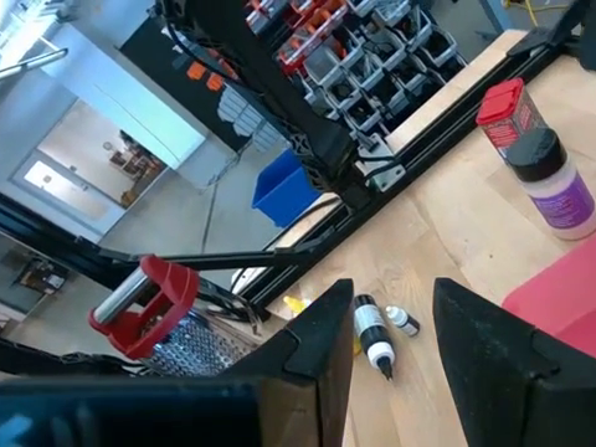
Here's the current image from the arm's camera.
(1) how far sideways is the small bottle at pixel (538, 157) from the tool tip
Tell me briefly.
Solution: About 142 millimetres to the right, I think.
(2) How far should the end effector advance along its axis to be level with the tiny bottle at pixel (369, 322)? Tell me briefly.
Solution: Around 298 millimetres to go.
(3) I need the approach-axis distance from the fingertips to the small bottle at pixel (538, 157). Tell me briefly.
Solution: 234 millimetres more.
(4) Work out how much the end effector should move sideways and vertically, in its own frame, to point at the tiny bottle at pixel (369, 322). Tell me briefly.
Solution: It's 8 millimetres to the right and 211 millimetres down.
